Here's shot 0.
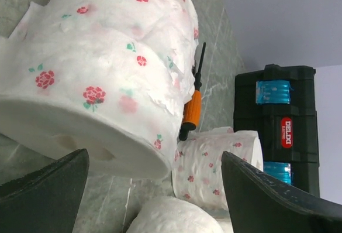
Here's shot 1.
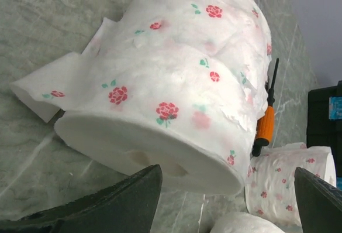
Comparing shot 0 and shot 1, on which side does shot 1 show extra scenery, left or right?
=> Left
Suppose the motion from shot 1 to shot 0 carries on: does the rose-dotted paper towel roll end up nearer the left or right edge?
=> Left
